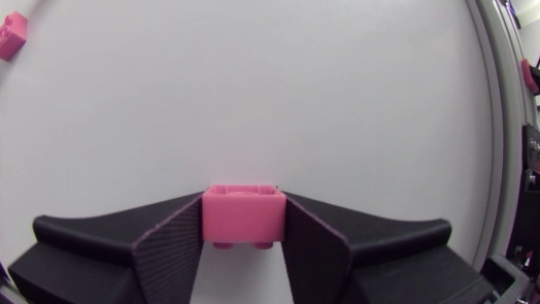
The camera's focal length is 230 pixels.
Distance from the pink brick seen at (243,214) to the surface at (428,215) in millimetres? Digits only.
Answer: 132
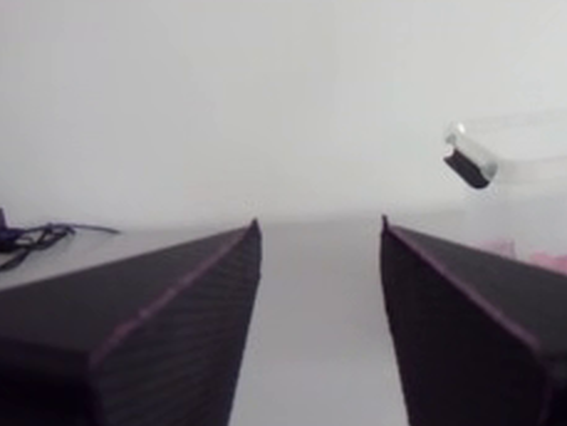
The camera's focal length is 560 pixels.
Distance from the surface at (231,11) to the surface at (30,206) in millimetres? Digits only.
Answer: 462
